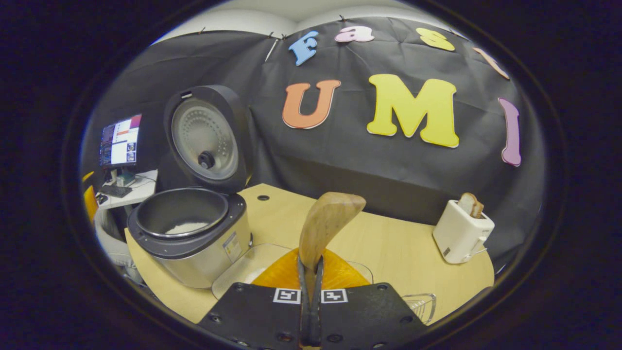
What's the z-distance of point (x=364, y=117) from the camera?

54.9cm.

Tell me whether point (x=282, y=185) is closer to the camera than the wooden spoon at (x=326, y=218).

No.

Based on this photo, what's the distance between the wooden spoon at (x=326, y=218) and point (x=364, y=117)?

60.2cm.

